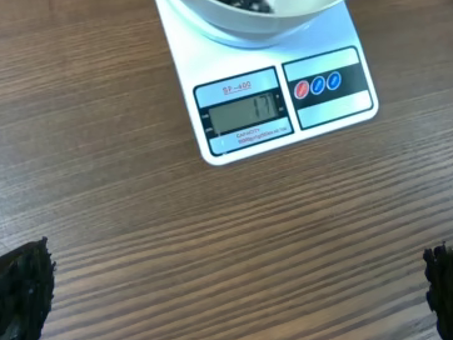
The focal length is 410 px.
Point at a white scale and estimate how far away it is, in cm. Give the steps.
Location: (275, 93)
Opposite edges: (177, 66), (349, 16)
Apparent size = √((349 - 177)² + (66 - 16)²) = 179 px
Actual size ≈ 14.9 cm
Depth = focal length · actual size / apparent size = 410 · 14.9 / 179 = 34.1 cm
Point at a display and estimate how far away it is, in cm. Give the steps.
Location: (253, 110)
Opposite edges: (212, 122), (275, 103)
Apparent size = √((275 - 212)² + (122 - 103)²) = 66 px
Actual size ≈ 5.1 cm
Depth = focal length · actual size / apparent size = 410 · 5.1 / 66 = 31.7 cm
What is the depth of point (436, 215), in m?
0.344
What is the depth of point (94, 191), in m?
0.299
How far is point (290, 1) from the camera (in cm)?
31.4
